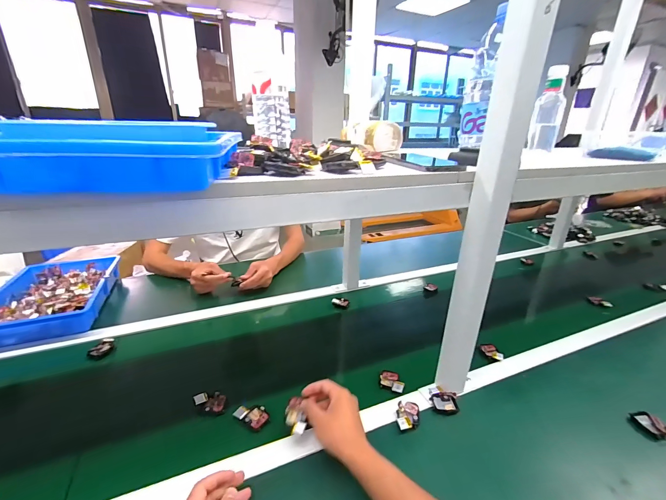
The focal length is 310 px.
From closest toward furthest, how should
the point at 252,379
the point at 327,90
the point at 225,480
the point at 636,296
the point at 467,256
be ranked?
the point at 225,480
the point at 467,256
the point at 636,296
the point at 252,379
the point at 327,90

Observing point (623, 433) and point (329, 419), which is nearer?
point (329, 419)

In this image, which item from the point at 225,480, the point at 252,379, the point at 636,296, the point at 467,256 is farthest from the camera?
the point at 252,379

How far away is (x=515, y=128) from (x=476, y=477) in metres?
0.491

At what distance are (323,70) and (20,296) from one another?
2.260m

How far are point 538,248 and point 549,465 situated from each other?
3.153ft

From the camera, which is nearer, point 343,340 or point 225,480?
point 225,480

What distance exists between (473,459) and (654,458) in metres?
0.288

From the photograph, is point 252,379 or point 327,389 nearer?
point 327,389

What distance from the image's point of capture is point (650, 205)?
5.358 ft

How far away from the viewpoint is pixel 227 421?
0.526 metres

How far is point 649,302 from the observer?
0.933 meters

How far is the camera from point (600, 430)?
522 millimetres

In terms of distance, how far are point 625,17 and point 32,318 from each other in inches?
72.35

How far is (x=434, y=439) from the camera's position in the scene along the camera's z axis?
49.8 cm

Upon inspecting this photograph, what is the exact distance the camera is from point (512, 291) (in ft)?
4.922

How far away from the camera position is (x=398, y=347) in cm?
101.2

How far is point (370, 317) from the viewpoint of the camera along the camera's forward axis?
103.5 cm

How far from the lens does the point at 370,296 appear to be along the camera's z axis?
1.019 meters

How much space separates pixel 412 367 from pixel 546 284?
76.1cm

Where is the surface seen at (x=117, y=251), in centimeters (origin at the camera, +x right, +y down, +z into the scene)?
(-153.7, 1.4, 221.5)

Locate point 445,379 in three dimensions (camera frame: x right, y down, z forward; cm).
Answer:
(21.3, 24.4, 58.5)

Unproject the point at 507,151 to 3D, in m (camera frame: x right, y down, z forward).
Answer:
(0.234, -0.133, 0.418)
